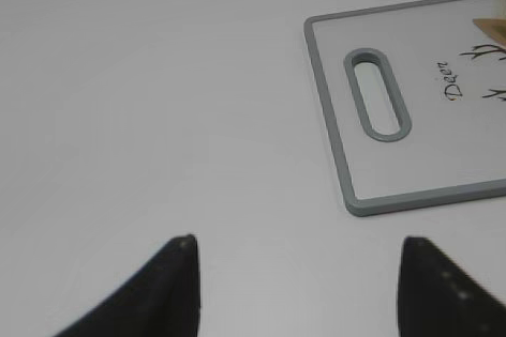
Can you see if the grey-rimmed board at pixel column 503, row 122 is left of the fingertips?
no
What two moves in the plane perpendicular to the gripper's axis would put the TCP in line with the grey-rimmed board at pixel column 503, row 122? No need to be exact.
17 cm to the right and 6 cm down
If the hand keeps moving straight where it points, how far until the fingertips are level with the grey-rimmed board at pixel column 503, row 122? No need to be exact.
30 cm
